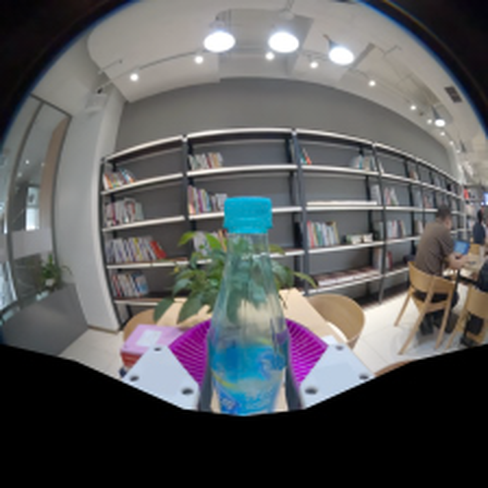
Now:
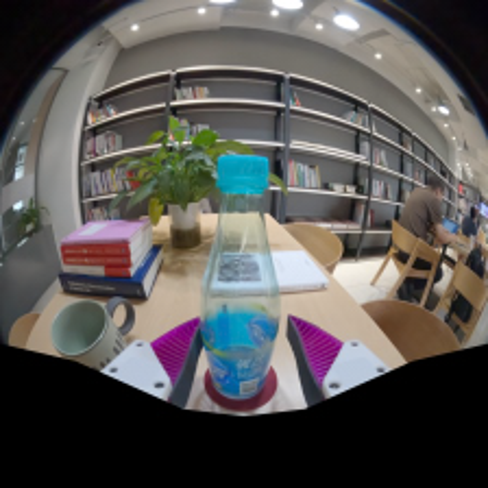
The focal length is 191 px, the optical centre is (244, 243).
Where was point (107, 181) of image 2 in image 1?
[131, 250]
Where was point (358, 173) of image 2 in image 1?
[372, 218]
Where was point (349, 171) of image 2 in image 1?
[364, 219]
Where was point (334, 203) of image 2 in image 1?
[353, 255]
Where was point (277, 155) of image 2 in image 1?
[295, 218]
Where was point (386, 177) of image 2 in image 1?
[398, 214]
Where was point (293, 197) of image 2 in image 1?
[314, 258]
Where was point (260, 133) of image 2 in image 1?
[276, 197]
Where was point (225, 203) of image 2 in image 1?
moved
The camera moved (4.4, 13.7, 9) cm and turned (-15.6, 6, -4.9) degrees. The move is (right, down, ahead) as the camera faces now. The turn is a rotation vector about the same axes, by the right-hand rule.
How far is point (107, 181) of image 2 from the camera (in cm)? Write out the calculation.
Same point in image 1: (131, 250)
Lens distortion: too large to triangulate
Depth ≈ 150.9 cm
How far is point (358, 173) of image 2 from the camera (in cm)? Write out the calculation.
Same point in image 1: (372, 218)
Lens distortion: too large to triangulate
Depth ≈ 195.6 cm
